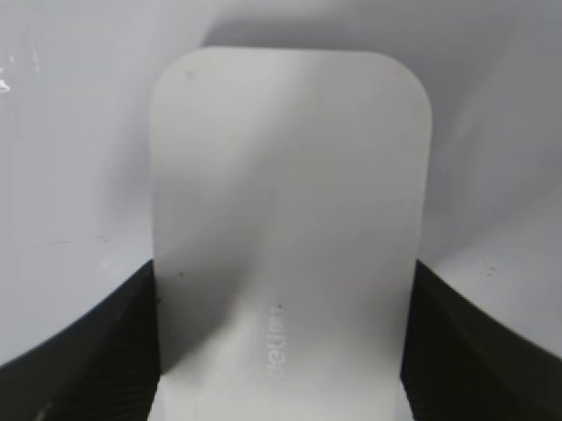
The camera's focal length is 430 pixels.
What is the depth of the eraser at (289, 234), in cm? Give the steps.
Real size ≈ 6.1 cm
Opposite edges: (154, 234), (419, 234)
Size in the image = 419 − 154 = 265 px
Depth = focal length × real size ÷ size in the image = 430 × 6.1 ÷ 265 = 9.9 cm
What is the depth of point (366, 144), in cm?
9.3
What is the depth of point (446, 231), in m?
0.130
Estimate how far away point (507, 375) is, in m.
0.066
